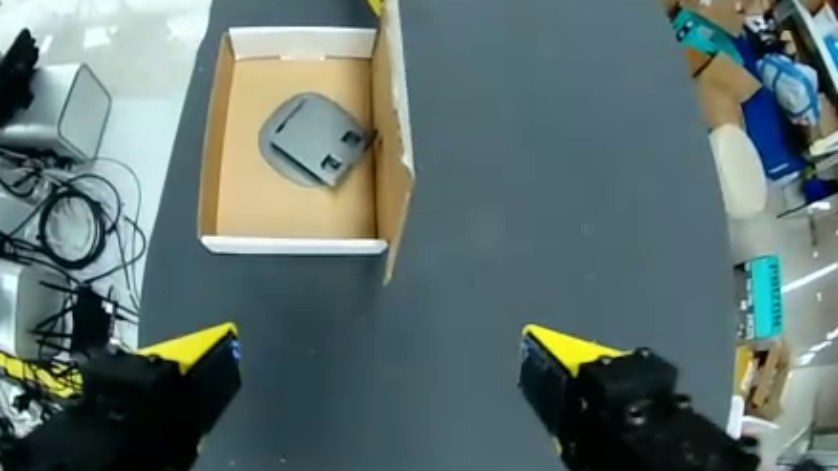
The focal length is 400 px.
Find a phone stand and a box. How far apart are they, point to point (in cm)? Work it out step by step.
Phone stand: at (315, 138), depth ≈ 33.2 cm
Box: at (293, 245), depth ≈ 29.1 cm
Offset in the image plane ≈ 8.4 cm
Depth offset = 33.2 - 29.1 = 4.1 cm
Distance = √(offset in the image plane² + depth offset²) = √(8.4² + 4.1²) = 9.3 cm
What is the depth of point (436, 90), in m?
0.393
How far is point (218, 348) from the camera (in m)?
0.089
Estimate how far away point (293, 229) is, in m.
0.327
